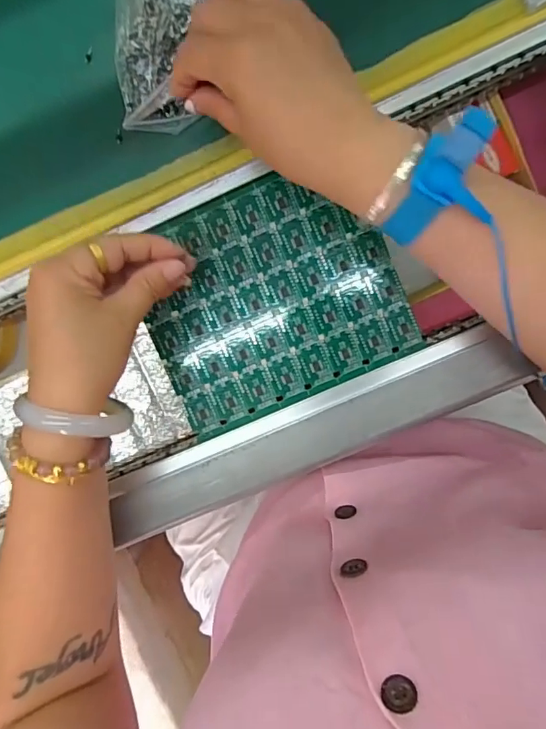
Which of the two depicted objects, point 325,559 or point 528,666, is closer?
point 528,666

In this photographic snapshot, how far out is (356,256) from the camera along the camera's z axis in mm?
340

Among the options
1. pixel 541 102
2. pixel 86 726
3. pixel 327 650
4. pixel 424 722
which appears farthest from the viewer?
pixel 541 102

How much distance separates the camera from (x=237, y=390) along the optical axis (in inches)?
13.92

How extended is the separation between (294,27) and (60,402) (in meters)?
0.222

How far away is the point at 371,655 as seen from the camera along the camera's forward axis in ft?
0.742

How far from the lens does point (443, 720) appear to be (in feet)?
0.652

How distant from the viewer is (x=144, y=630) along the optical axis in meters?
0.629

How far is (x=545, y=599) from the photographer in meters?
0.224

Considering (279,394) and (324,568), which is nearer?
(324,568)

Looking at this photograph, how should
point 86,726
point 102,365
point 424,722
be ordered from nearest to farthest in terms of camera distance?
point 424,722 → point 102,365 → point 86,726

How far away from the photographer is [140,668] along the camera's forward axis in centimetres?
58.7

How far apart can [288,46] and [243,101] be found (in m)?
0.032

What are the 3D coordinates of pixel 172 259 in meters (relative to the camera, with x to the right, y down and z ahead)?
(-0.058, -0.061, 0.286)

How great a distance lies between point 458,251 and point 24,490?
0.911 ft

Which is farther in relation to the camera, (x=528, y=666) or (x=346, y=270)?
(x=346, y=270)

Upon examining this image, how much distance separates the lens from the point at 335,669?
0.229 m

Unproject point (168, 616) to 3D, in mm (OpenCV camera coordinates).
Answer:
(-144, 348, 684)

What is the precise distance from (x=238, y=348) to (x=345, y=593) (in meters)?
0.171

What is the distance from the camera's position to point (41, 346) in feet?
0.839

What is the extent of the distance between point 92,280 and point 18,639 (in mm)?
216

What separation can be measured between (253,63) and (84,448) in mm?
217

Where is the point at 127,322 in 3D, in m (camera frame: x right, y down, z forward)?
(-0.079, -0.023, 0.270)
